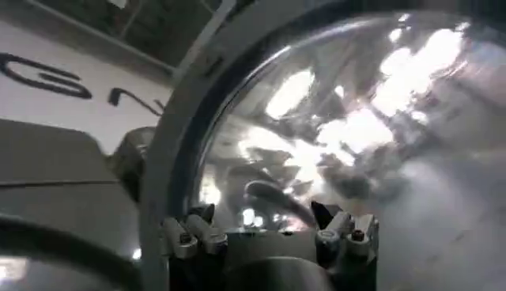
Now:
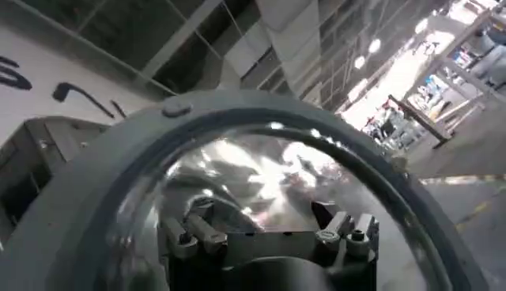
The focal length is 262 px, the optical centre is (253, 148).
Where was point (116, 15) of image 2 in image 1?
[150, 17]
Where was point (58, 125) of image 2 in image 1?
[146, 133]
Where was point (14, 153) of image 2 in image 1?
[122, 157]
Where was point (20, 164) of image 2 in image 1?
[128, 165]
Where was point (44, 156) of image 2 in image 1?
[144, 158]
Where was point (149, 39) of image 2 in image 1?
[181, 35]
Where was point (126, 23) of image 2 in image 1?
[160, 23]
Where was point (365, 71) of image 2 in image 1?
[403, 39]
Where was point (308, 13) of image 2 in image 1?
out of view
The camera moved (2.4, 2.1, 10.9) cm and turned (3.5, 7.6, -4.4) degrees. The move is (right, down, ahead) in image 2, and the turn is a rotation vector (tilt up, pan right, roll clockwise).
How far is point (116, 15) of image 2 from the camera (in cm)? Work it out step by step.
Same point in image 1: (150, 17)
Lens distortion: small
With the camera's turn undone = (150, 17) rotated by (-3.5, -7.6, 4.4) degrees = (122, 20)
Shift in x = 122 − 116 = 6 px, too small to triangulate
Estimated depth ≈ 352.5 cm
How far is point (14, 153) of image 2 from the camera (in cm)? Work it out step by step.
Same point in image 1: (122, 157)
Lens distortion: small
With the camera's turn undone = (122, 157) rotated by (-3.5, -7.6, 4.4) degrees = (74, 162)
Shift in x = 74 − 14 = 60 px
Pixels from centre = 74 − 253 = -179 px
Depth = (focal length × move right − pixels from centre × move ahead) ÷ shift = (262 × 2.4 − (-179) × 10.9) ÷ 60 = (628.8 − (-1951.1)) ÷ 60 = 2579.9 ÷ 60 = 43.0 cm
